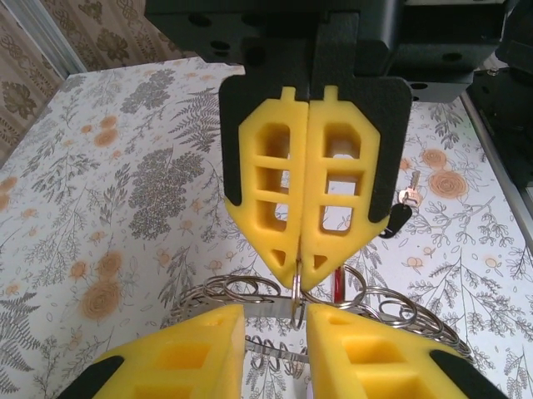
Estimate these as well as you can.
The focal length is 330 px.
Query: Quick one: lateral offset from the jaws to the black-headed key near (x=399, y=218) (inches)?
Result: right by 5.3 inches
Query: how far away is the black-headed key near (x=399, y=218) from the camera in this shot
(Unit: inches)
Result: around 13.5 inches
